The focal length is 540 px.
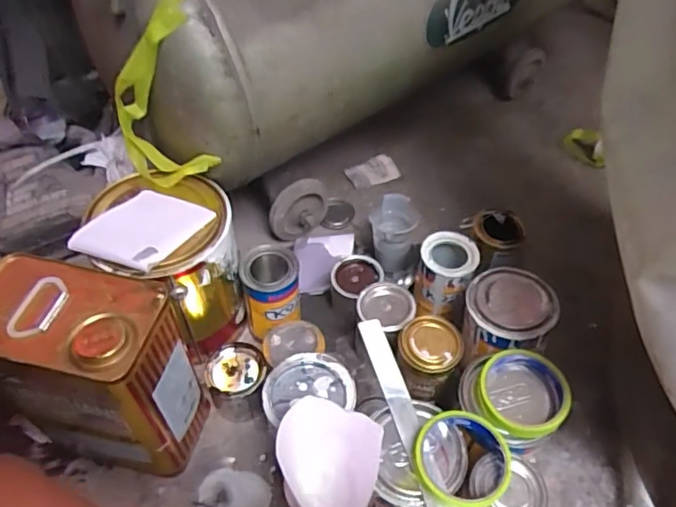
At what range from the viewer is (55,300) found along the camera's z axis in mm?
514

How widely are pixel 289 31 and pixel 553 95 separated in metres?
0.776

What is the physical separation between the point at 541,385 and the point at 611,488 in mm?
194

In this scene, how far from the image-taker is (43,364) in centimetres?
47.0

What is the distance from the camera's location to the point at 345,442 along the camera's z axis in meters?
0.549

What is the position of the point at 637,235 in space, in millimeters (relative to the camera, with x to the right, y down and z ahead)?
(217, -13, 388)

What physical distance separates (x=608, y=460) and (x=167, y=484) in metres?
0.540

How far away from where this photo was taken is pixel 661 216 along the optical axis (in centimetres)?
37.3

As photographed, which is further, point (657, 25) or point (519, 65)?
point (519, 65)

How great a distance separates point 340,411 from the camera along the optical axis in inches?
21.90

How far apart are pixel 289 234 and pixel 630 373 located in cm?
53.0

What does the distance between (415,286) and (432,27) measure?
0.358 metres

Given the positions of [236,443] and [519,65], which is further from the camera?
[519,65]

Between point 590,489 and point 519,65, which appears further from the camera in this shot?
point 519,65

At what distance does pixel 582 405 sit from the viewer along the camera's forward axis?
715 mm

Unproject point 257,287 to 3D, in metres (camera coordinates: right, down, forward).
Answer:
(-0.102, 0.043, 0.691)

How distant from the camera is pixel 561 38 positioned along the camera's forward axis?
4.250ft

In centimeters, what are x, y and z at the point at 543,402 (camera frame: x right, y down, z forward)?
(22.0, 15.9, 57.4)

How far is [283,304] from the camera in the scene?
2.340 feet

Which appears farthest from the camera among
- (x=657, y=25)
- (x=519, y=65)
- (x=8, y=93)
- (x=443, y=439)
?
(x=519, y=65)

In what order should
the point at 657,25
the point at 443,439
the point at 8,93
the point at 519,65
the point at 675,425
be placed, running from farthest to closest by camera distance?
the point at 519,65, the point at 8,93, the point at 675,425, the point at 443,439, the point at 657,25

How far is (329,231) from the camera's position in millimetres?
920

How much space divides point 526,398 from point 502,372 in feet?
0.119
